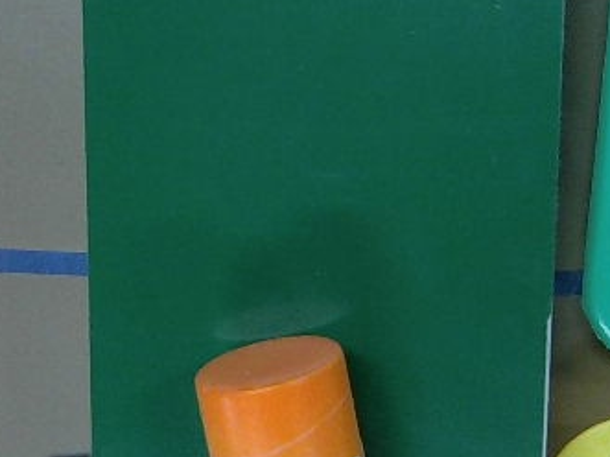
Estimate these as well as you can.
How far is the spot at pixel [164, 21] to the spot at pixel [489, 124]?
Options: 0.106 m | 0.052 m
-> 0.106 m
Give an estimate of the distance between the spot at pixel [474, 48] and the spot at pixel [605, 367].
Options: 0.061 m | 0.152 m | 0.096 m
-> 0.152 m
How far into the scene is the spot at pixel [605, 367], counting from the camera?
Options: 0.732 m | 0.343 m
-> 0.343 m
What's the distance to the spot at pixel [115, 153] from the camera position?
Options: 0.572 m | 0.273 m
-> 0.273 m
